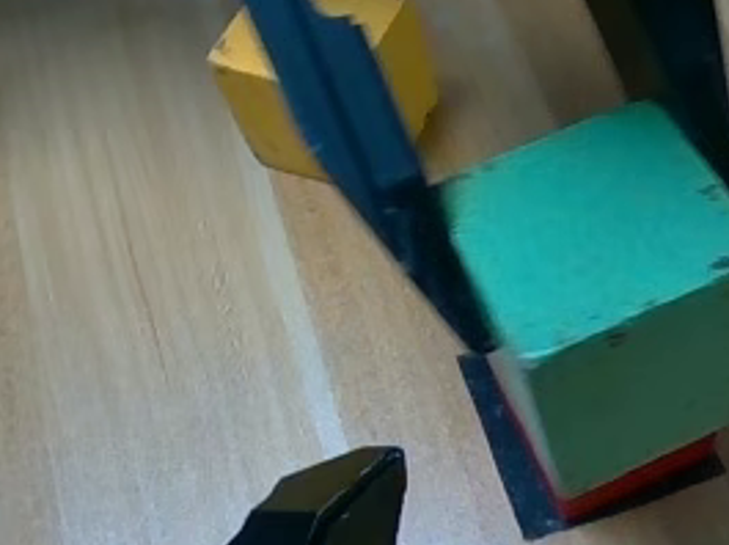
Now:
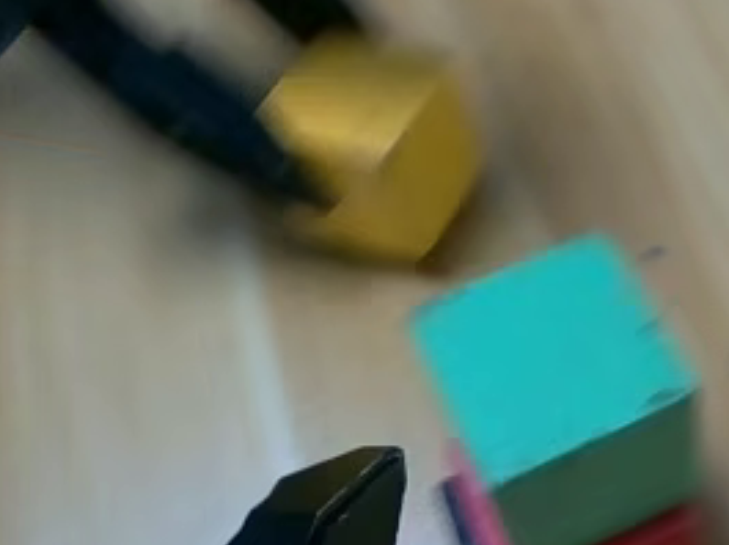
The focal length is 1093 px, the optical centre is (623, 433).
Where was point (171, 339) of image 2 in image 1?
[183, 229]
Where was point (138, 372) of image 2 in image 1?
[152, 261]
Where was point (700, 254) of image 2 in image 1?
hidden
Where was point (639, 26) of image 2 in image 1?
out of view
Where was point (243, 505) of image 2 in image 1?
[266, 383]
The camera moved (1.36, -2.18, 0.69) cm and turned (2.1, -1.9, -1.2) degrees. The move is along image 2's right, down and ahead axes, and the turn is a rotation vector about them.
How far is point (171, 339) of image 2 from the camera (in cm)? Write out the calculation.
Same point in image 1: (183, 229)
Lens distortion: small
Without the rotation = (183, 229) rotated by (-2.1, 1.9, 1.2) degrees = (231, 264)
Disparity in y = 264 - 339 = -75 px
Pixels from centre = 264 - 433 = -169 px
Depth = (focal length × move down - pixels from centre × move ahead) / disparity = (1093 × (-2.18) - (-169) × 0.69) / (-75) = (-2382.74 - (-116.61)) / (-75) = -2266.13 / (-75) = 30.2 cm
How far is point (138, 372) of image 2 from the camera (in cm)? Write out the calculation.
Same point in image 1: (152, 261)
Lens distortion: small
Without the rotation = (152, 261) rotated by (-2.1, 1.9, 1.2) degrees = (200, 295)
Disparity in y = 295 - 372 = -77 px
Pixels from centre = 295 - 433 = -138 px
Depth = (focal length × move down - pixels from centre × move ahead) / disparity = (1093 × (-2.18) - (-138) × 0.69) / (-77) = (-2382.74 - (-95.22)) / (-77) = -2287.52 / (-77) = 29.7 cm
